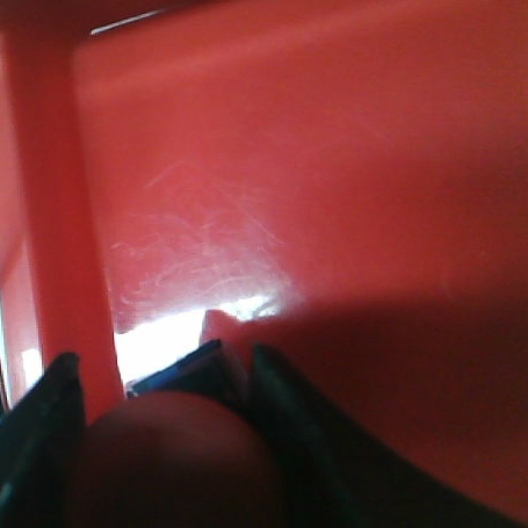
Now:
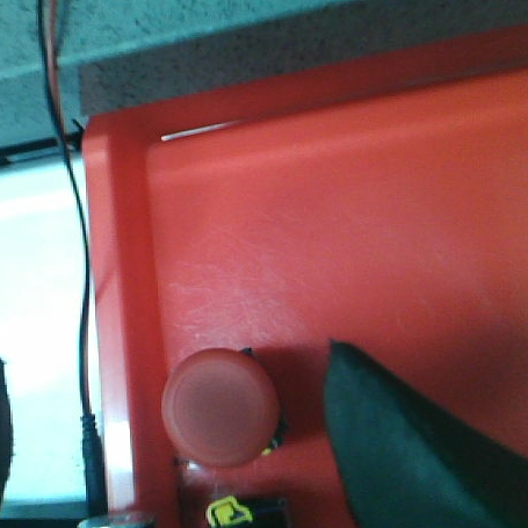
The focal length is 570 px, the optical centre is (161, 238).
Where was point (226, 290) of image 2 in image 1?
[192, 249]
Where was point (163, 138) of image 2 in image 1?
[93, 32]
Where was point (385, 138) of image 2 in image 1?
[421, 5]
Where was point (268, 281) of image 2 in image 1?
[250, 233]
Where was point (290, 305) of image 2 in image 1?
[283, 267]
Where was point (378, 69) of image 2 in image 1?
out of view
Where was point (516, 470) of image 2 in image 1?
on the gripper
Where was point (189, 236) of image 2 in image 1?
[138, 174]
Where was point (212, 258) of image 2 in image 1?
[171, 204]
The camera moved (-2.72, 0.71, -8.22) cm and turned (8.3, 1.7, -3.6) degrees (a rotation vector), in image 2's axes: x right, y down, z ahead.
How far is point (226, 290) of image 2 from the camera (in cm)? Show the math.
Match in image 1: (192, 249)
Lens distortion: small
Without the rotation = (192, 249) rotated by (-8.3, -1.7, 3.6) degrees = (172, 334)
Disparity in x = 172 - 226 = -54 px
Pixels from centre = 172 - 161 = 11 px
Depth = (focal length * move right - pixels from centre * move ahead) / disparity = (570 * (-2.72) - 11 * (-8.22)) / (-54) = (-1550.4 - (-90.42)) / (-54) = -1459.98 / (-54) = 27.0 cm
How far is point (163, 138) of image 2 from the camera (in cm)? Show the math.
Match in image 1: (93, 32)
Lens distortion: small
Without the rotation = (93, 32) rotated by (-8.3, -1.7, 3.6) degrees = (89, 117)
Disparity in x = 89 - 163 = -74 px
Pixels from centre = 89 - 161 = -72 px
Depth = (focal length * move right - pixels from centre * move ahead) / disparity = (570 * (-2.72) - (-72) * (-8.22)) / (-74) = (-1550.4 - 591.84) / (-74) = -2142.24 / (-74) = 28.9 cm
